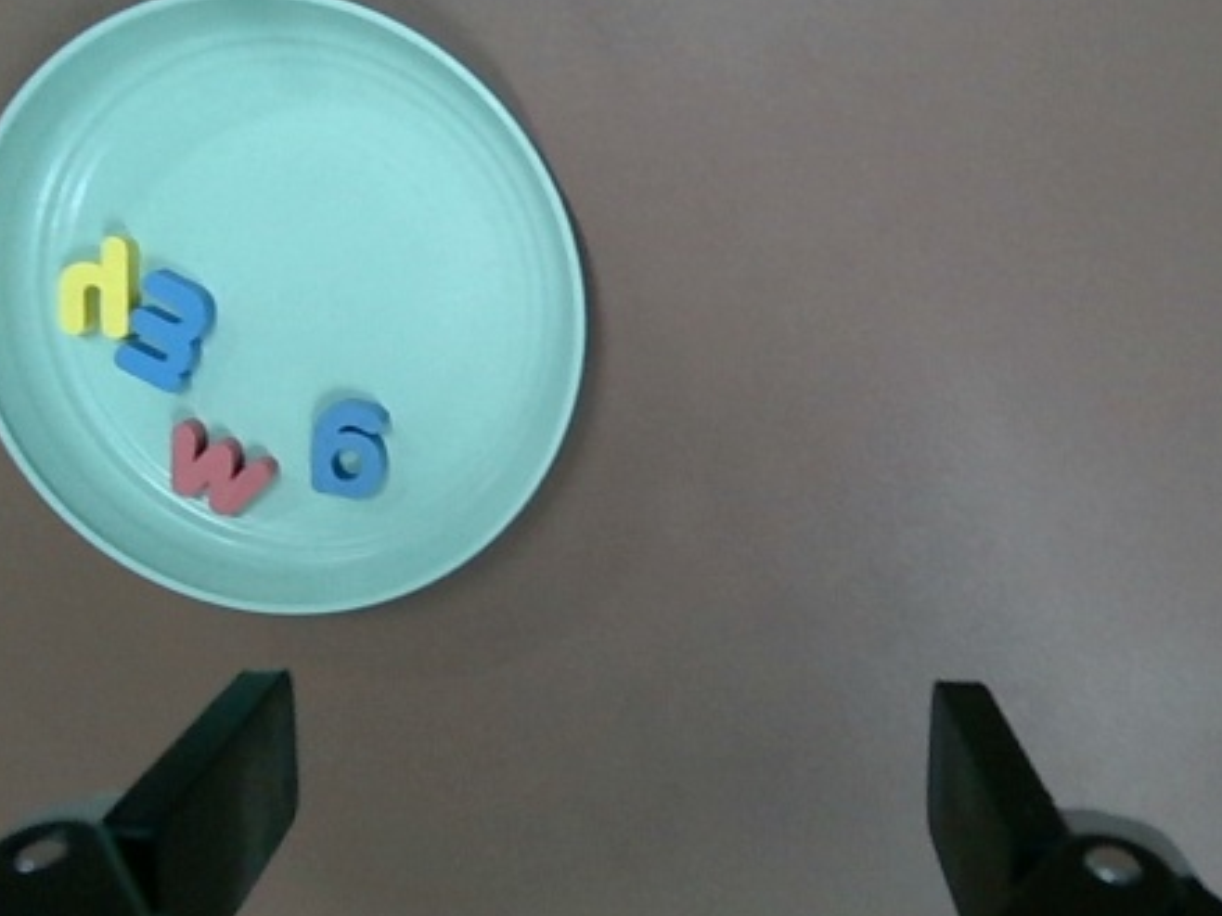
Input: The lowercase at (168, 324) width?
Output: About 2.4 cm, judging by the image.
